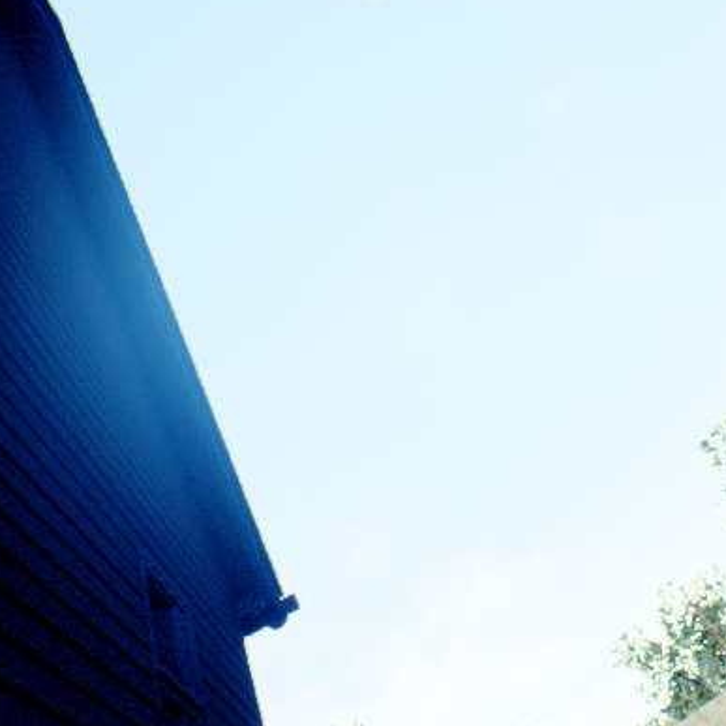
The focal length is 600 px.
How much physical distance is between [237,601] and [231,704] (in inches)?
75.3

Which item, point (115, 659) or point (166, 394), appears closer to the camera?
point (115, 659)

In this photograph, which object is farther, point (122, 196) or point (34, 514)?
point (122, 196)

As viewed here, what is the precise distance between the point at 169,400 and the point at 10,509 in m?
4.21

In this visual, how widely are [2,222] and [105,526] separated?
2037 millimetres

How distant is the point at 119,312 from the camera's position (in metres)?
6.68

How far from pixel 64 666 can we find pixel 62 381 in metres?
1.82

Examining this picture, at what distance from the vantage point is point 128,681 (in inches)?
139

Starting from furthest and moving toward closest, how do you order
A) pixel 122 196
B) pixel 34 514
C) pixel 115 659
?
pixel 122 196, pixel 115 659, pixel 34 514

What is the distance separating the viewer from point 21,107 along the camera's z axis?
5603 millimetres

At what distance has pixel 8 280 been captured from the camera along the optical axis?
3.77 metres

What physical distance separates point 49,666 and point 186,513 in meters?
3.72

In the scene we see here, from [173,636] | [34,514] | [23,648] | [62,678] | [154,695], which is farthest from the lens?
[173,636]

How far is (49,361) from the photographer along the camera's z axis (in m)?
4.01

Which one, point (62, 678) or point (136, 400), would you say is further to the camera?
point (136, 400)

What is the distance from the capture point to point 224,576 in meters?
7.21

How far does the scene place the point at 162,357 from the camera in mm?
6961

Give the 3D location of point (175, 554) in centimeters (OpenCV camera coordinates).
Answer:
(-150, 150, 542)

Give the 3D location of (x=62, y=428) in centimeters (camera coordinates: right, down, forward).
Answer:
(-174, 33, 383)

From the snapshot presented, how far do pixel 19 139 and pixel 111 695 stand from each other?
4291 millimetres

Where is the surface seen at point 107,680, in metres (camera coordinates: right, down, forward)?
(-1.19, 1.47, 3.28)

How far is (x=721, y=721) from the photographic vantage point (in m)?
46.0

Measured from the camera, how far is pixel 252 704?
6303 mm
